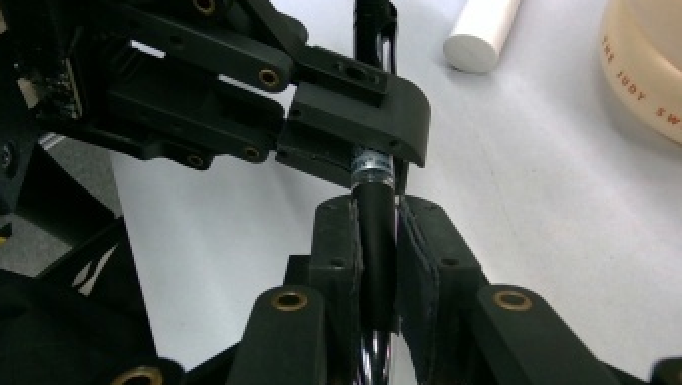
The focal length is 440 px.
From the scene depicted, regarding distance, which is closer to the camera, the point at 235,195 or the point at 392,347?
the point at 392,347

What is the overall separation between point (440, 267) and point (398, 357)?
106mm

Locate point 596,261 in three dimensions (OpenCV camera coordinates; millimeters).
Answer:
(93, 25, 158)

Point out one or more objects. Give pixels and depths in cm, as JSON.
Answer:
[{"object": "black pen", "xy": [376, 23], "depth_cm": 13.6}]

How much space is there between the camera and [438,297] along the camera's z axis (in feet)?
0.23

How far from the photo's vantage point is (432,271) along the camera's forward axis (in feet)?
0.24

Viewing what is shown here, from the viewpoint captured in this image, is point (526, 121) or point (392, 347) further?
point (526, 121)

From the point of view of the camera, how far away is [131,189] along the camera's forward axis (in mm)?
236

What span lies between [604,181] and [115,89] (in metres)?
0.17

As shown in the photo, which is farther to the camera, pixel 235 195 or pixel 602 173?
pixel 235 195

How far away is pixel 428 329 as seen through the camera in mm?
72

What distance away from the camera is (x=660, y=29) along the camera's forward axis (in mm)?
135

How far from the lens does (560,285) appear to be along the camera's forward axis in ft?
0.52

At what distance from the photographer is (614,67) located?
163 mm

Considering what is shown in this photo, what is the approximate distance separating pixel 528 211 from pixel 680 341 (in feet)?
0.21

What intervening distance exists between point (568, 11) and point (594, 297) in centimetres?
13.4

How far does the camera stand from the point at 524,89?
195mm

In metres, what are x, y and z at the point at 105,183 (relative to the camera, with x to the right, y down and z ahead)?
(-0.633, -0.024, 1.164)
